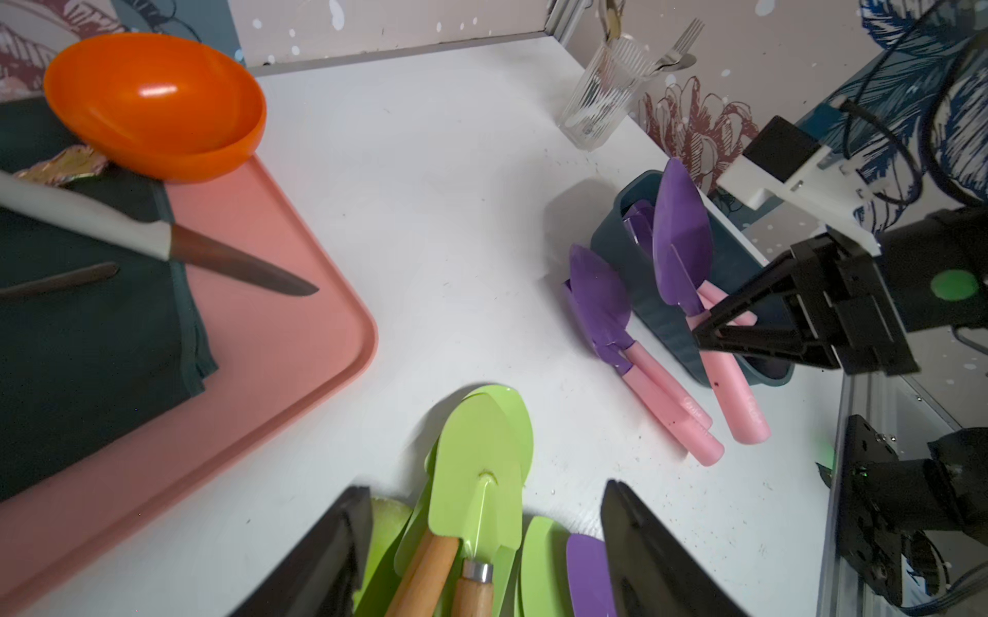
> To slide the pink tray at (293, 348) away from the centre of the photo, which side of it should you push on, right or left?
right
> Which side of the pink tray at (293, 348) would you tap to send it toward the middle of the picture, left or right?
left
